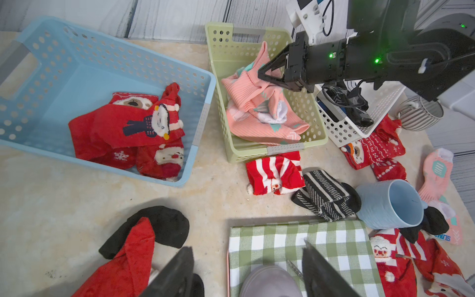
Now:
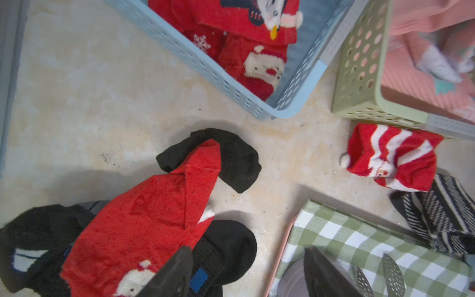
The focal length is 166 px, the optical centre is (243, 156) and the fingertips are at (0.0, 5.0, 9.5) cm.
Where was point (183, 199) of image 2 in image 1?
[128, 273]
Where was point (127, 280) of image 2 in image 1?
out of view
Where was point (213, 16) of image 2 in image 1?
[122, 142]
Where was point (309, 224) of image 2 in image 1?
[240, 245]
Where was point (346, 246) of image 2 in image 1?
[276, 249]
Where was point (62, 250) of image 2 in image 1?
out of view
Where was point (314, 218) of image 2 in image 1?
[241, 239]
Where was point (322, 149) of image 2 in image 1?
[232, 188]
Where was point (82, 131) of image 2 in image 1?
[23, 261]
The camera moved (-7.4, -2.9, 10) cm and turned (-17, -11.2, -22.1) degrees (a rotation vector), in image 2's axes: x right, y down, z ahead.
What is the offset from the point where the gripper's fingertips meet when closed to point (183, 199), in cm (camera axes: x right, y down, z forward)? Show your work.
In image 1: (128, 273)
Lens distortion: small, but non-square pixels can throw off triangulation
Depth ~ 18.5 cm
Right of the camera ~ -6.7 cm
Down from the camera ~ 4.4 cm
From the fingertips = (right, down, depth) - fingertips = (-6.7, 4.4, 18.5) - (0.0, 5.0, 9.5) = (-6.7, -0.6, 9.0) cm
Between the fingers? no
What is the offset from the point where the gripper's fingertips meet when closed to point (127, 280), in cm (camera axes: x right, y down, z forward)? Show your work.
In image 1: out of view, so can't triangulate
Depth ~ 16.7 cm
Right of the camera ~ -11.7 cm
Down from the camera ~ 11.6 cm
From the fingertips = (right, down, depth) - fingertips = (-11.7, 11.6, 16.7) - (0.0, 5.0, 9.5) = (-11.7, 6.6, 7.2) cm
Between the fingers? no
